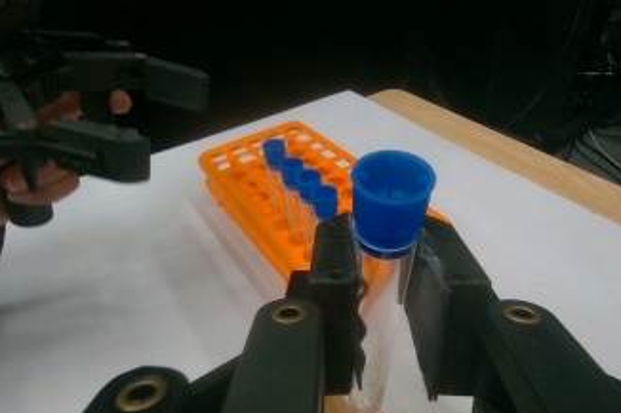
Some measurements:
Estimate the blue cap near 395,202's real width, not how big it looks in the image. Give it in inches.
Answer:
approx. 0.5in
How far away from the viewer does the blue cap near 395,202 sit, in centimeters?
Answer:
approx. 7.0cm
